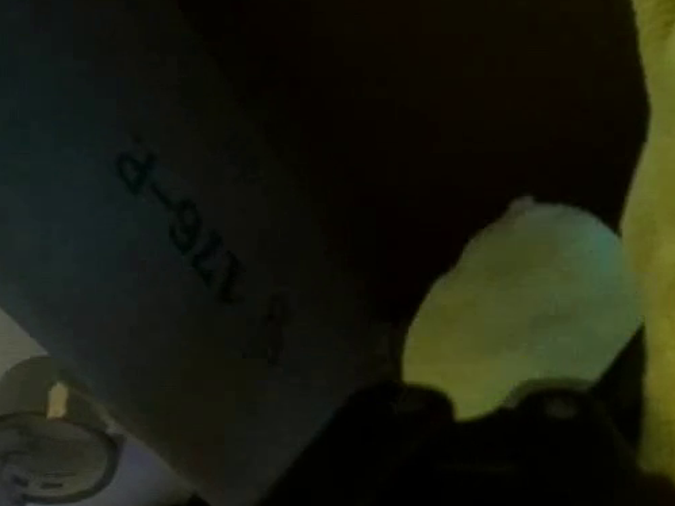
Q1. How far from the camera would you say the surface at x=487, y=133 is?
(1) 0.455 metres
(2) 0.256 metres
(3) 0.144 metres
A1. (1)

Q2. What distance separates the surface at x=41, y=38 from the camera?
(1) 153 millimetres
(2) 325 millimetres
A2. (2)

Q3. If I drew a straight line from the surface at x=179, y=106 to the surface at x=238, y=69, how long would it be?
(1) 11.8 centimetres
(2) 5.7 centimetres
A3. (2)

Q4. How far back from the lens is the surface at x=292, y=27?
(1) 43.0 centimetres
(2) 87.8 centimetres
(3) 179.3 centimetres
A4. (1)

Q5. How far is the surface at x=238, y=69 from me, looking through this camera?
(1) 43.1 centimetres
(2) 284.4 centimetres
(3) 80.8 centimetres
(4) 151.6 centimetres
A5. (1)

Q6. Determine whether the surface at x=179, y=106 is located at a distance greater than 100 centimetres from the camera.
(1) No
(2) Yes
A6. (1)

